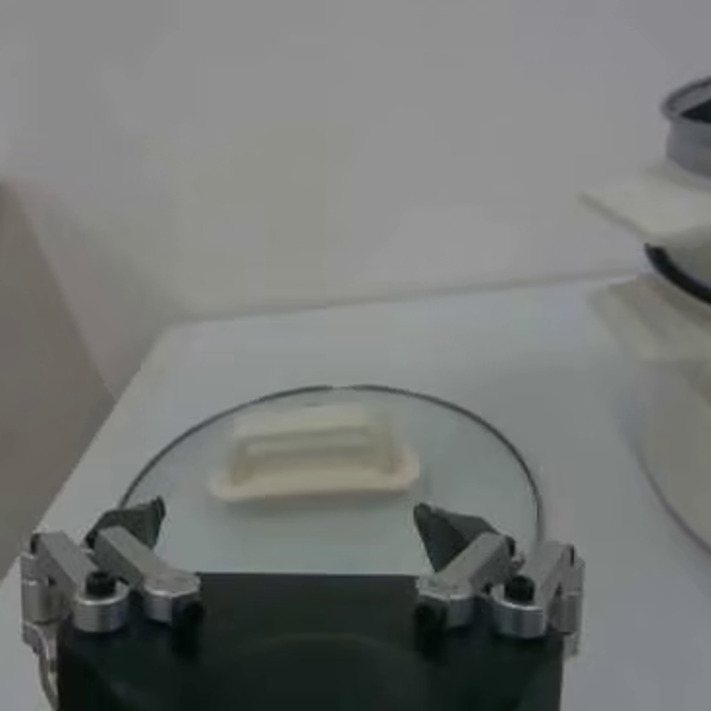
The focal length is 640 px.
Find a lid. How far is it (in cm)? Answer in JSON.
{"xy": [323, 455], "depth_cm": 39.3}
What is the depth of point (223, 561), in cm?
40.0
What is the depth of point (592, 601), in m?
0.327
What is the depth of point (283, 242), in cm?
70.0
